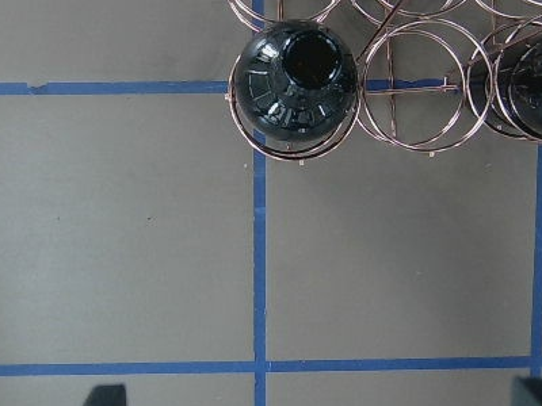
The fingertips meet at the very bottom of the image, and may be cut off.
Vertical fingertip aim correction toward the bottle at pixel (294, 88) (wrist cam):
Up.
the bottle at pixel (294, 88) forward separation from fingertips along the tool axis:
11.3 cm.
